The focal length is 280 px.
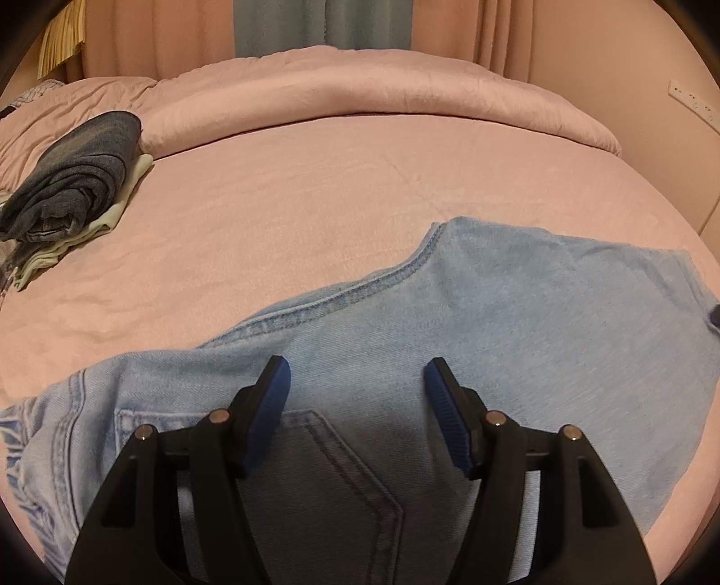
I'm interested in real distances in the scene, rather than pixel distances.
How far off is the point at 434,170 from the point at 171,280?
23.3 cm

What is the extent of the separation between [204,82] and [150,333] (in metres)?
0.700

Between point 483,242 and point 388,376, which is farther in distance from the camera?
point 483,242

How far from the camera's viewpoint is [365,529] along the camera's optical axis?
2.91 inches

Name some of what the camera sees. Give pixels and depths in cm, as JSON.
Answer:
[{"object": "bed", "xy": [315, 203], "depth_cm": 19.5}]

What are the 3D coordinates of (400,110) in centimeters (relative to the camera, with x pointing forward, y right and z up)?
(36.9, 6.6, 29.5)

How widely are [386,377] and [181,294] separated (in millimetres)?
121

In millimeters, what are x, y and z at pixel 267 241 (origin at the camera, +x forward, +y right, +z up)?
(167, -57, 35)

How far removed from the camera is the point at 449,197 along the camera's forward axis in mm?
203

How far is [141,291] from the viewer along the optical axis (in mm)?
138

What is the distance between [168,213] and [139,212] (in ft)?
0.170

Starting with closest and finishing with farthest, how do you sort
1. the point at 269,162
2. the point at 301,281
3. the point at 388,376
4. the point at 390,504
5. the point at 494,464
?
the point at 494,464 → the point at 390,504 → the point at 388,376 → the point at 301,281 → the point at 269,162

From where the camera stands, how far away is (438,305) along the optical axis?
131 mm

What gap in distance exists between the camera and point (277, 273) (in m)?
0.148

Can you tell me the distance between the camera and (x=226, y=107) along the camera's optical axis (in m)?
0.295

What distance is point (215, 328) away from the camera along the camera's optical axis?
123 mm

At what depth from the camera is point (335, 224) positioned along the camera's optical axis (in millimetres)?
177

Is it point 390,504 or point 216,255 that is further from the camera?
point 216,255
